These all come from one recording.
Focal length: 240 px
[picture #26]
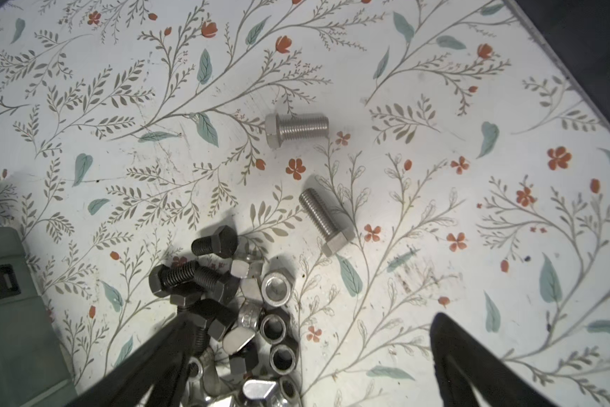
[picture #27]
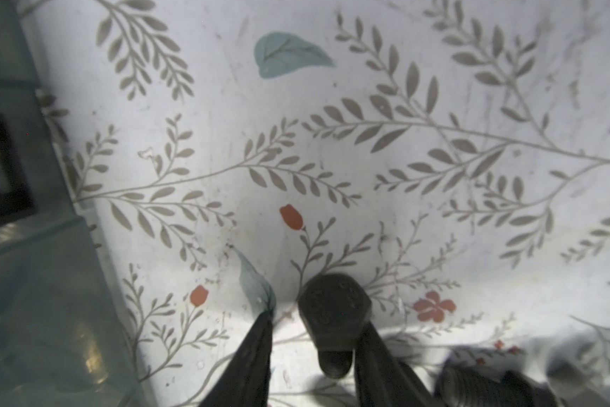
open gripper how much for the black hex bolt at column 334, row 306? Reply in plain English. Looks like 2.2 cm.
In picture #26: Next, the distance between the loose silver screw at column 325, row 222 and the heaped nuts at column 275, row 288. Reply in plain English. About 6.2 cm.
